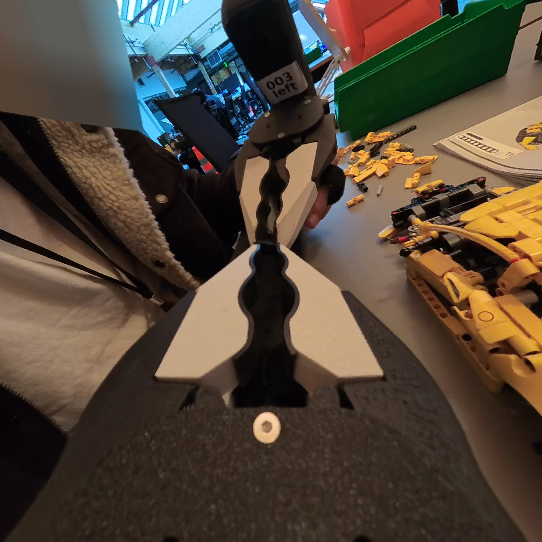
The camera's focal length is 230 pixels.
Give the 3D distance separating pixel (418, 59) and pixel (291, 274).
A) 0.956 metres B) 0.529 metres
B
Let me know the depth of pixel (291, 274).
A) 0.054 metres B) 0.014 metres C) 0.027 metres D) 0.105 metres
D
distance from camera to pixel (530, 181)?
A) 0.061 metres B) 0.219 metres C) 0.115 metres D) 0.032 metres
B
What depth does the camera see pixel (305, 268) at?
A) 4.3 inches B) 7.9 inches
A
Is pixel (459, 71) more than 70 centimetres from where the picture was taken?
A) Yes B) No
B
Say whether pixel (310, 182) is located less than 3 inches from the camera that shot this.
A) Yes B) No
B
